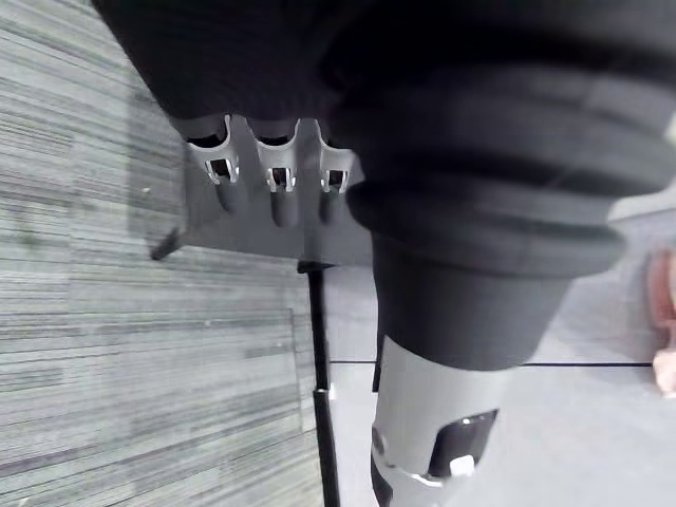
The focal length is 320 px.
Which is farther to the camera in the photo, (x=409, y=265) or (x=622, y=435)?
(x=622, y=435)

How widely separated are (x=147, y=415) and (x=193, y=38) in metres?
0.72

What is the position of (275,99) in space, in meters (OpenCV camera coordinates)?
(-0.015, -0.034, 0.066)

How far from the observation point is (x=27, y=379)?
487 mm

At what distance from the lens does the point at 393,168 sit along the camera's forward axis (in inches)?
2.31

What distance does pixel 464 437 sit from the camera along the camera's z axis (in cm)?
7.7

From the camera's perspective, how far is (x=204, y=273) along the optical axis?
731 mm

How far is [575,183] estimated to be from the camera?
0.05 meters

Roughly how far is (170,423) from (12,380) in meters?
0.26

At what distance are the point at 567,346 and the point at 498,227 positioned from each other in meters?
0.58

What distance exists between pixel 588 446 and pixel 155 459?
738 millimetres

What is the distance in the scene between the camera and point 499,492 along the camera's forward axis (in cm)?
55.6

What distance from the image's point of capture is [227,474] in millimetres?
693

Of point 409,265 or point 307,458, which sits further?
point 307,458

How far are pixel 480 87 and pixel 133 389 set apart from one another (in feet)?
2.40

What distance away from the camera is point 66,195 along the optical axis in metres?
0.56

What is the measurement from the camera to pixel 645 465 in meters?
0.43

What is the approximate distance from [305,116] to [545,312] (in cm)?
6.4

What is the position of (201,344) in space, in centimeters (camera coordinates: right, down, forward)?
(-31.9, 17.5, 69.7)

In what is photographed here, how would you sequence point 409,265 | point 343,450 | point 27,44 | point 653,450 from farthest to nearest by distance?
point 343,450 → point 27,44 → point 653,450 → point 409,265

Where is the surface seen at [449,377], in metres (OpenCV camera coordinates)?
(0.022, 0.024, 0.069)

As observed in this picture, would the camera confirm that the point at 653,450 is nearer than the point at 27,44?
Yes

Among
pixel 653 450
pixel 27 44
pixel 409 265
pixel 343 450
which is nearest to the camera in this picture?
pixel 409 265
